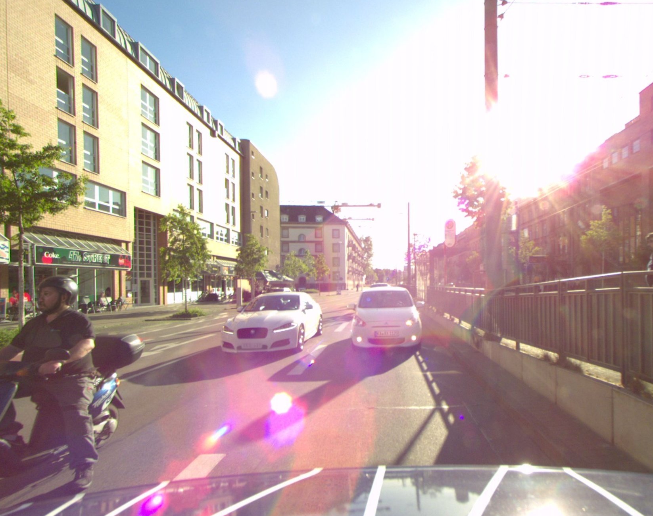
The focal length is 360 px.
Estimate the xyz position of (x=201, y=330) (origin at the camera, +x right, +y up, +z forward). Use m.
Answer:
(-5.09, -3.14, 16.06)

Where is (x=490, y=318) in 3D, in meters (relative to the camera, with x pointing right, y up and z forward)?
(3.11, -1.14, 6.35)

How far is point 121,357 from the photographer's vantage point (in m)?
3.93

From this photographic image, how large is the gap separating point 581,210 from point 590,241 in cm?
3001

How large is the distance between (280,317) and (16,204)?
9.58m

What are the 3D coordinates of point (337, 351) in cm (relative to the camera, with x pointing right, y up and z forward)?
(35, -241, 917)

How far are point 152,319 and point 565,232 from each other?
168 feet

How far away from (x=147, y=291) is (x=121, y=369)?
3058 cm

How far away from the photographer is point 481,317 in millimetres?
7103

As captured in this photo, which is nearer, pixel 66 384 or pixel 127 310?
pixel 66 384

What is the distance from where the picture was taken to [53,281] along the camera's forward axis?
2264 cm

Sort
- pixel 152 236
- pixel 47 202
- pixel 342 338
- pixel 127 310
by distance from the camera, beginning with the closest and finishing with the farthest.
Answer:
pixel 342 338, pixel 47 202, pixel 127 310, pixel 152 236

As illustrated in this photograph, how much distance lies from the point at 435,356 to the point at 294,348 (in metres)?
3.19

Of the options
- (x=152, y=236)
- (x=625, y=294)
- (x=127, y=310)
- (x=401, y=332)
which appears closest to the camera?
(x=625, y=294)

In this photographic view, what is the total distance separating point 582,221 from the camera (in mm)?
44005

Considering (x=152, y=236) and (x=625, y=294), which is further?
(x=152, y=236)

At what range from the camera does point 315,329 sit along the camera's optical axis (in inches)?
423

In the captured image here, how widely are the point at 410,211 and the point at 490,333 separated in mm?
31797

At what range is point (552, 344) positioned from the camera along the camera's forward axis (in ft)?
12.5

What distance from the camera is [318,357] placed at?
8424 mm

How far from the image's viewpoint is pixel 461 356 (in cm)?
699

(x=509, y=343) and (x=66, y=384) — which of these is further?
(x=509, y=343)

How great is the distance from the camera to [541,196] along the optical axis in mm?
57311
